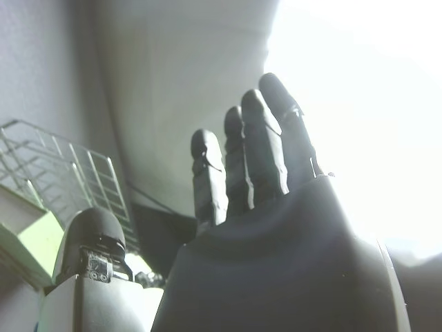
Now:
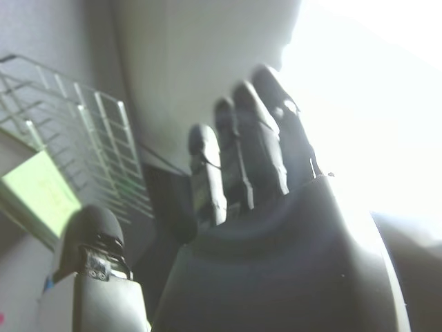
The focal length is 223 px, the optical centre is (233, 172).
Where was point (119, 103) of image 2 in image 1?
[108, 159]
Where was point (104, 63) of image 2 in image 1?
[95, 118]
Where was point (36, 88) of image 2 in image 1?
[33, 146]
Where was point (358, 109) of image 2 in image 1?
[323, 145]
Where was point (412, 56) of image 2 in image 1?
[361, 100]
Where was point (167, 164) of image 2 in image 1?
[156, 203]
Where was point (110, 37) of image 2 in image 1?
[101, 95]
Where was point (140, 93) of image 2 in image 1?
[129, 140]
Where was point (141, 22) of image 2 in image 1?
[128, 82]
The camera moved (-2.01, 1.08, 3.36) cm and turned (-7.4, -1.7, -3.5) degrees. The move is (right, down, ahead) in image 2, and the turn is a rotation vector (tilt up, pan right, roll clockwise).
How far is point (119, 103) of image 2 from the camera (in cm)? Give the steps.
Match in image 1: (108, 159)
Lens distortion: small
Corrected for the turn = (108, 159) rotated by (7.4, 1.7, 3.5) degrees = (116, 123)
Disparity in y = 123 - 103 = 20 px
Pixels from centre = 123 - 172 = -49 px
Depth = (focal length · move down - pixels from centre · move ahead) / disparity = (223 · 1.08 - (-49) · 3.36) / 20 = (240.84 - (-164.64)) / 20 = 405.48 / 20 = 20.3 cm
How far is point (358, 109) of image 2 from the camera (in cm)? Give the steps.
Match in image 1: (323, 145)
Lens distortion: small
Corrected for the turn = (323, 145) rotated by (7.4, 1.7, 3.5) degrees = (335, 121)
Disparity in x = 335 - 358 = -23 px
Pixels from centre = 335 - 233 = 102 px
Depth = (focal length · move right - pixels from centre · move ahead) / disparity = (223 · (-2.01) - 102 · 3.36) / (-23) = (-448.23 - 342.72) / (-23) = -790.95 / (-23) = 34.4 cm
